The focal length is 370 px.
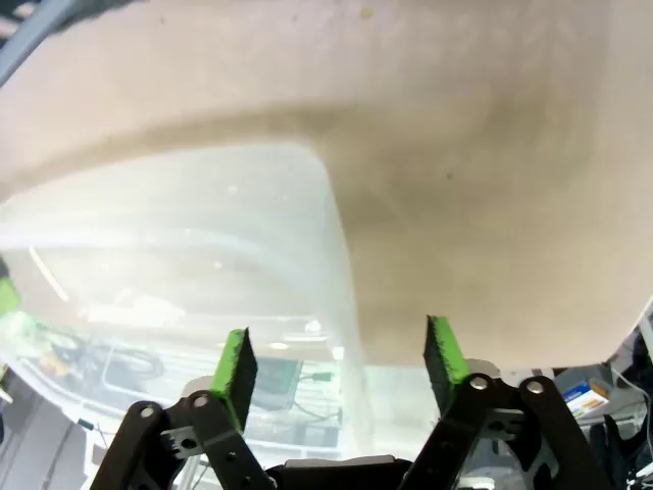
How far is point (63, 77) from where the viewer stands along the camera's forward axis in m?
0.161

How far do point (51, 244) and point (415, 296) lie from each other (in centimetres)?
30.0

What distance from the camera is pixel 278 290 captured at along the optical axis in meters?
0.248

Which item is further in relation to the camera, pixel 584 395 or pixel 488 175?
pixel 584 395

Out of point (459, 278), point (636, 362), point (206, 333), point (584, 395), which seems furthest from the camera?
point (636, 362)

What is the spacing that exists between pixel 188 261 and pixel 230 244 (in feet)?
0.135

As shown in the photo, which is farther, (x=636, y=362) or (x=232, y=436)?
(x=636, y=362)

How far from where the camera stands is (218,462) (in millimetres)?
77

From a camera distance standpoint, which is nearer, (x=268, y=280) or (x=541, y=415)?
(x=541, y=415)

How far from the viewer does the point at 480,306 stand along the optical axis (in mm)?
233

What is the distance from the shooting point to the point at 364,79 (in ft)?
0.490

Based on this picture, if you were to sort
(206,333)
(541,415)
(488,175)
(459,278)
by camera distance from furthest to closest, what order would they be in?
(206,333) → (459,278) → (488,175) → (541,415)

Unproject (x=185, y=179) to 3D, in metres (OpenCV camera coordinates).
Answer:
(-0.081, -0.042, 0.200)

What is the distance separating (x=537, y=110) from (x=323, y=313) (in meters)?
0.185

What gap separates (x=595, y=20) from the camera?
106 millimetres

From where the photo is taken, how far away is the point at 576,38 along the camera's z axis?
114 millimetres

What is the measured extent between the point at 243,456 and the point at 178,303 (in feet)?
0.704

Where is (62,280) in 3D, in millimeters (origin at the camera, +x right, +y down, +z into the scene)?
(-251, 26, 292)

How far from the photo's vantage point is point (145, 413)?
0.095 m

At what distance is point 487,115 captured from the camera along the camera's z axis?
0.492 feet

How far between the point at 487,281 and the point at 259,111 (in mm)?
164

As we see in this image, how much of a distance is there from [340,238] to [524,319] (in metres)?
0.144

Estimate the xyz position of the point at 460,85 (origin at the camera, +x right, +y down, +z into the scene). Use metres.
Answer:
(0.058, -0.072, 0.143)
